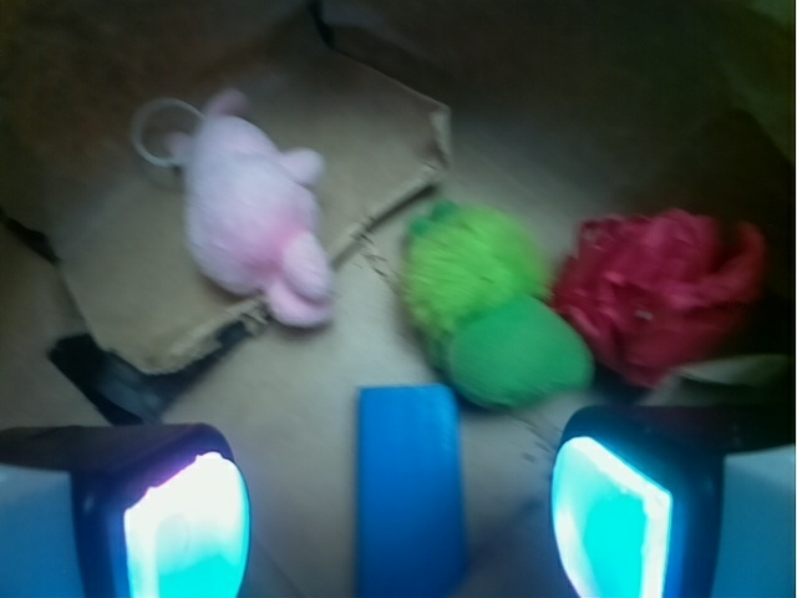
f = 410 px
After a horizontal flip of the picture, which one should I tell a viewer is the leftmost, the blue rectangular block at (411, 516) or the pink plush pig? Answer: the blue rectangular block
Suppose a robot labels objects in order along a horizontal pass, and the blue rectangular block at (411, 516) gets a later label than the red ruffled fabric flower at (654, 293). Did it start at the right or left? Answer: right
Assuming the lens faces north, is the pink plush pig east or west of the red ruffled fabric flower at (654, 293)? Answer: west
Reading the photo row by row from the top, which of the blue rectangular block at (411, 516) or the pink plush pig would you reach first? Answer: the pink plush pig
